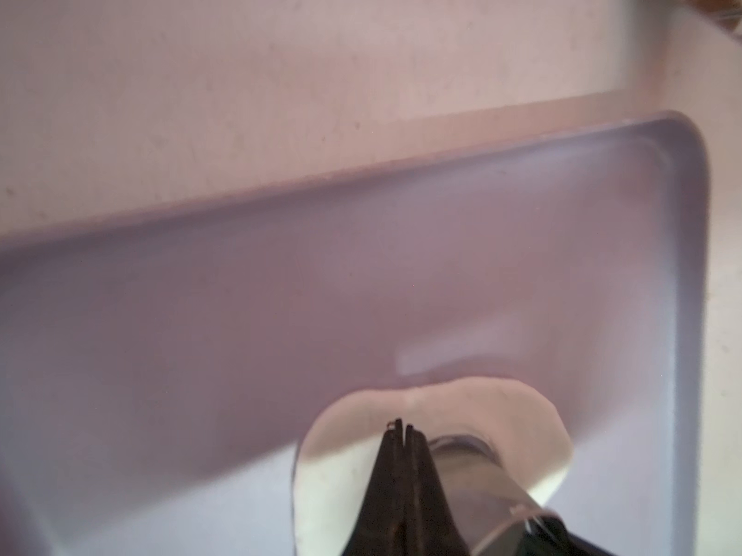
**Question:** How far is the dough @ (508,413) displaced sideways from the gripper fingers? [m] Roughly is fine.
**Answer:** Close to 0.05 m right.

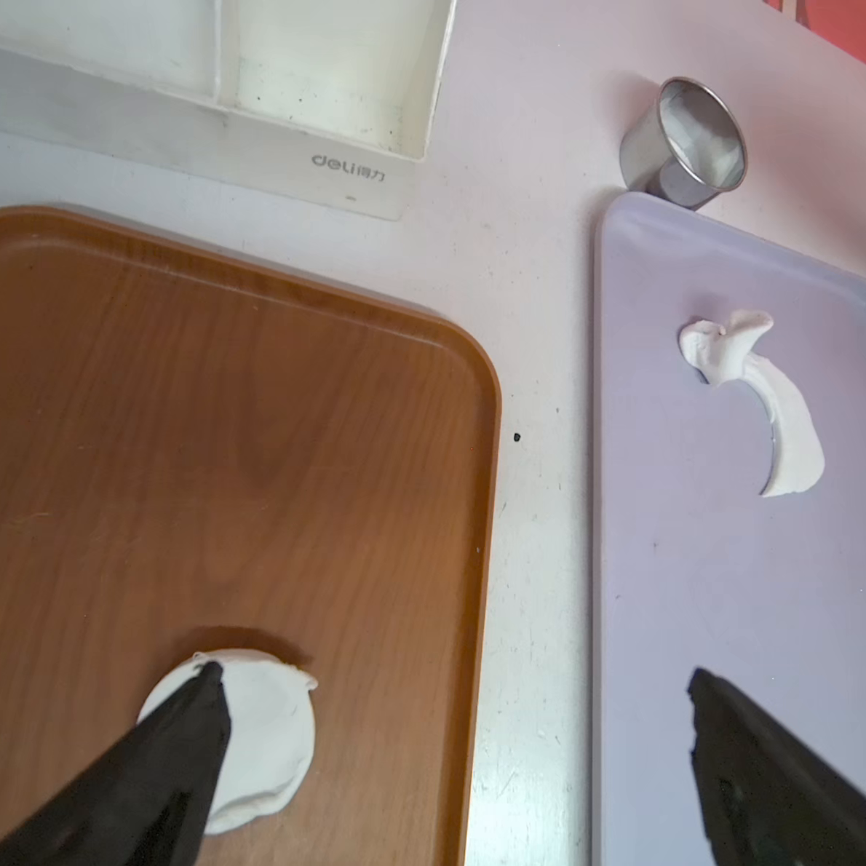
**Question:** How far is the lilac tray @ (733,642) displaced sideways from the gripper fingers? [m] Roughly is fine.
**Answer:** Close to 0.16 m right.

